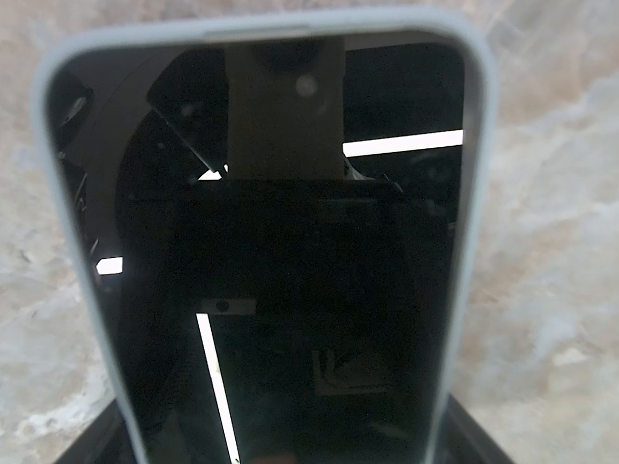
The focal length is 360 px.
What depth does the camera see point (10,346) at (cm)? Round it. Don't use digits.
=> Nine centimetres.
From where this photo was taken, how far away is point (142,416) (cm)? Round it. Don't use digits.
=> Nine centimetres.
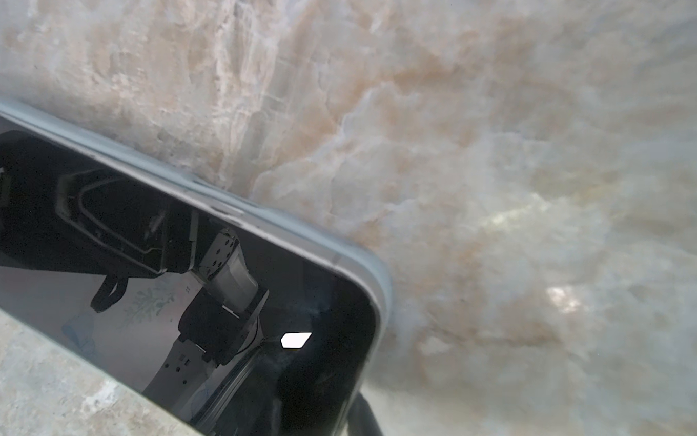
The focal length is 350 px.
What depth does the camera see point (683,142) at (cm)? Round it. Don't use digits.
=> Eight centimetres.
From where this photo was taken, how far away is point (466,284) (cm)? Round it. Don't use digits.
=> Nine centimetres.
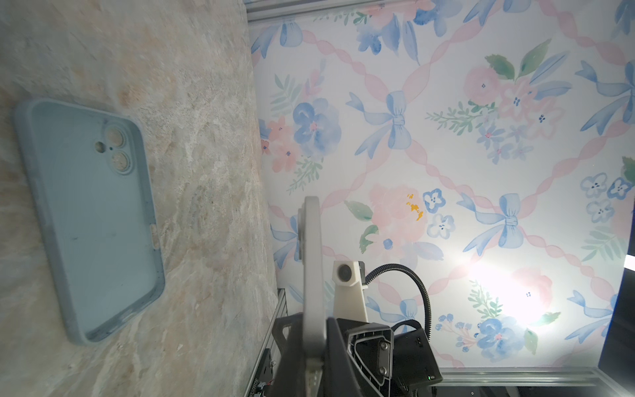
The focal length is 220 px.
What depth does the camera see point (230,136) at (cm)? Round it. Don't use digits.
=> Thirty-nine centimetres.
From where this photo was taken, how far away is point (382,147) (cm)? Round it. Don't use digits.
=> Sixty-one centimetres.
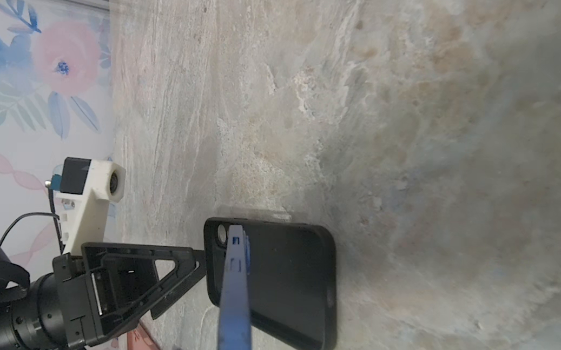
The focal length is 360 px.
What depth does the camera see point (33,291) at (cm)? Round it. Don't use digits.
=> Twenty-six centimetres.
From where this photo was taken, how far away is point (503,60) (cm)? Round it. Don't use digits.
=> Fifteen centimetres.
